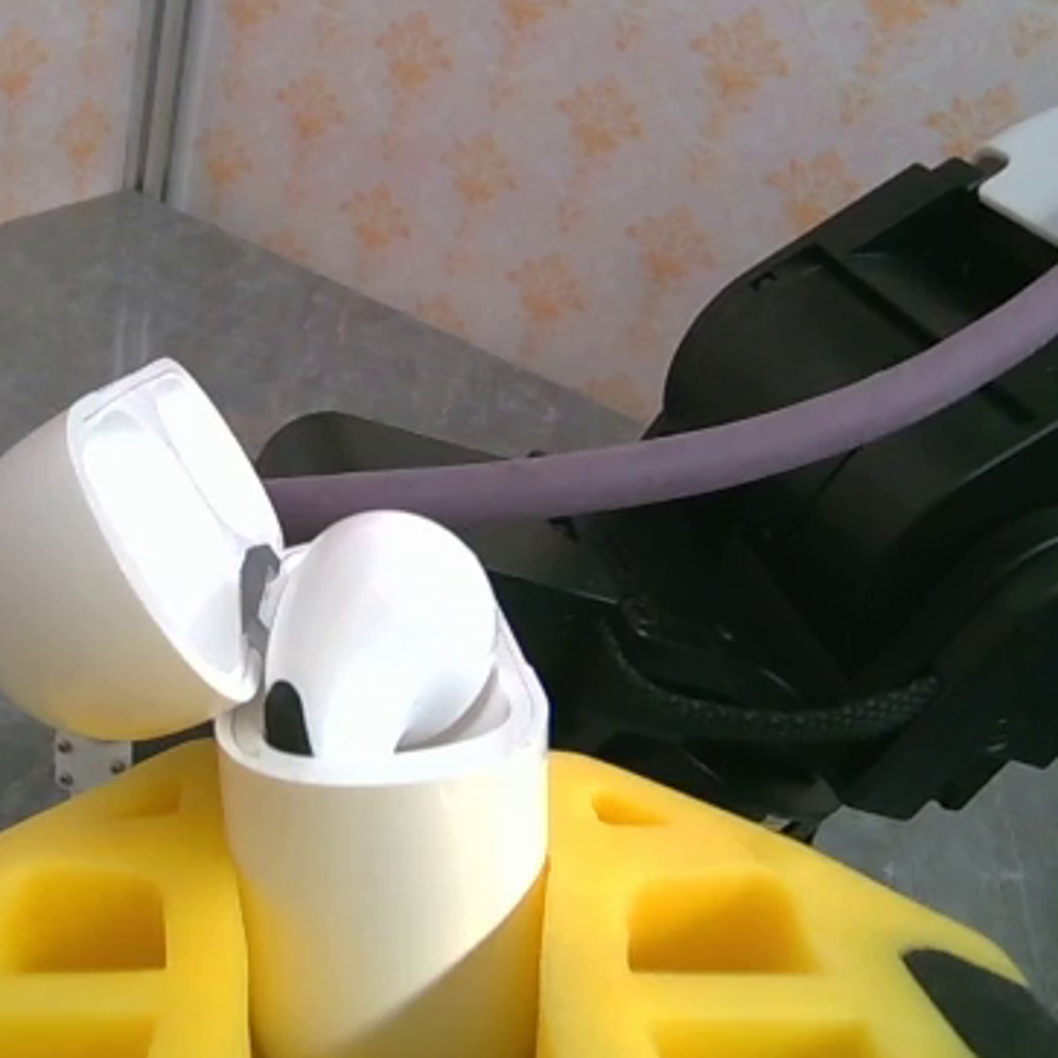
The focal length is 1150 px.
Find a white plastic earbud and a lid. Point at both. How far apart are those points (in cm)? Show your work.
White plastic earbud: at (383, 622), depth ~ 7.4 cm
Lid: at (112, 534), depth ~ 7.6 cm
Gap across the image ~ 1.9 cm
Depth gap = 7.6 - 7.4 = 0.2 cm
Distance = sqrt(gap across the image**2 + depth gap**2) = sqrt(1.9**2 + 0.2**2) = 1.9 cm
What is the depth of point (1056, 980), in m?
0.415
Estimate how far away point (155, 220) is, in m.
0.837
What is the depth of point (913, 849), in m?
0.456
